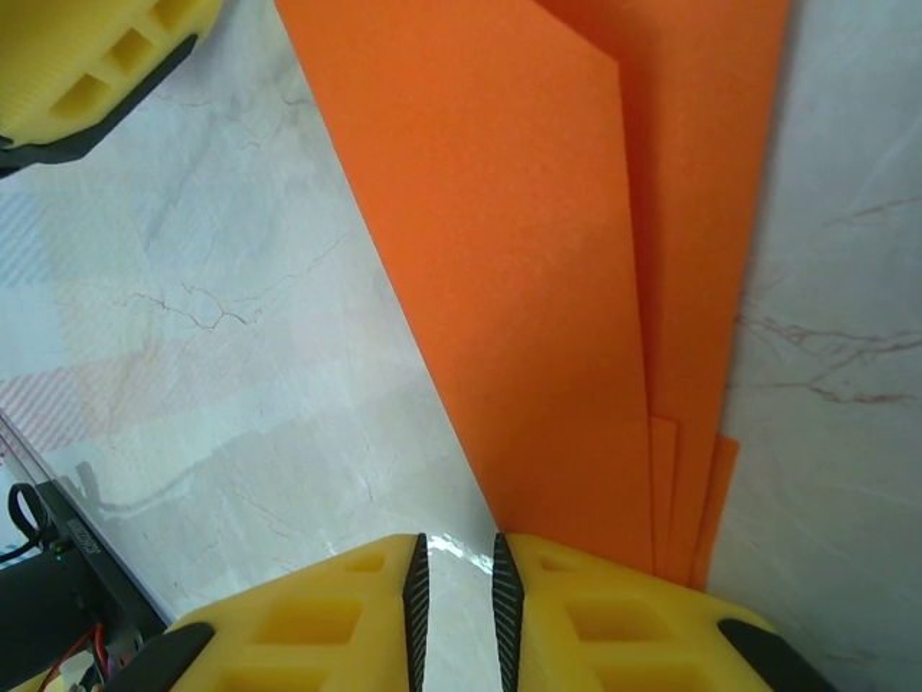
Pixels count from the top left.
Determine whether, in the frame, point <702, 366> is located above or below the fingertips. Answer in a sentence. In the frame, point <702, 366> is above the fingertips.
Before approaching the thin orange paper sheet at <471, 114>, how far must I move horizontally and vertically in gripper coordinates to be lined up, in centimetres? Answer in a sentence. The alignment correction needed for the thin orange paper sheet at <471, 114> in the tool frame is 0.1 cm to the right and 6.7 cm up.
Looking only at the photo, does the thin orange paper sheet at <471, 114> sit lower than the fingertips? No.
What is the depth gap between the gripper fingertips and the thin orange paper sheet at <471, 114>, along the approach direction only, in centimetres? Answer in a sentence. Counting only the direction the gripper points, the thin orange paper sheet at <471, 114> is ahead of the jaw tips by 1.6 cm.
